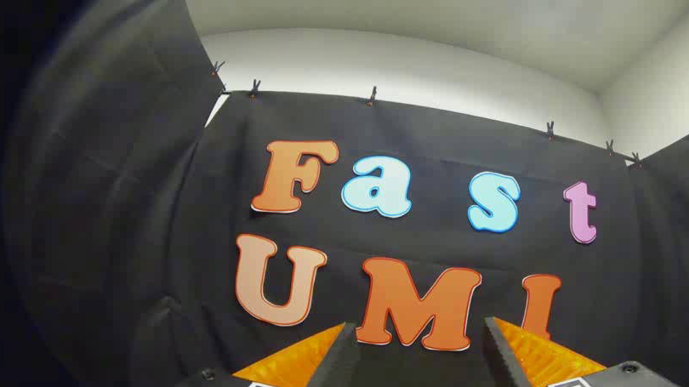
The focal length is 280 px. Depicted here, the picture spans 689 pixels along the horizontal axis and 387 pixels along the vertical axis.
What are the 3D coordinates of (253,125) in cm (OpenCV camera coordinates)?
(-38.6, -30.8, 104.2)

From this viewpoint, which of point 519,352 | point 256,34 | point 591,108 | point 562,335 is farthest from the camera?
point 256,34

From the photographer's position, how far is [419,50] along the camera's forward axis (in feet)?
6.11

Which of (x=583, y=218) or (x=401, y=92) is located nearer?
(x=583, y=218)

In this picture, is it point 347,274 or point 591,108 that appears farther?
point 591,108

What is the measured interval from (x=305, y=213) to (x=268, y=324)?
415 millimetres

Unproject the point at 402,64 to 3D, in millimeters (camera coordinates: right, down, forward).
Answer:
(385, -1120, 1820)

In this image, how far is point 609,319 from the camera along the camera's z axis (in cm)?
49.6

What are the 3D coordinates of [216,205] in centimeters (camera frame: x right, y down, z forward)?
(-46.0, 4.4, 89.0)

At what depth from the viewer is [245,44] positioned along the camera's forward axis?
6.979 feet

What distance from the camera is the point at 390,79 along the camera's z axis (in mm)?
1773

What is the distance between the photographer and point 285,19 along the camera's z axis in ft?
6.72

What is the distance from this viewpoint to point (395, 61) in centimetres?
183.4

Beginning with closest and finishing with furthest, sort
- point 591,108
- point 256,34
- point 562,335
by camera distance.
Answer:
point 562,335 < point 591,108 < point 256,34

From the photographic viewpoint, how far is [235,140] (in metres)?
1.01

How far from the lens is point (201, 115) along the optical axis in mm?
1006

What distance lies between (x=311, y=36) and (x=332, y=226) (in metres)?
2.11

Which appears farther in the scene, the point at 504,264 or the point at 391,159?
the point at 391,159

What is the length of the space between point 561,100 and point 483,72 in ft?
2.42

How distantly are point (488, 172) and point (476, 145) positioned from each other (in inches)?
5.24

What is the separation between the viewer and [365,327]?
2.190 feet

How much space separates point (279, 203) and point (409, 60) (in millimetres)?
1675

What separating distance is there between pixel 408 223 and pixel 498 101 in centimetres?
151.0
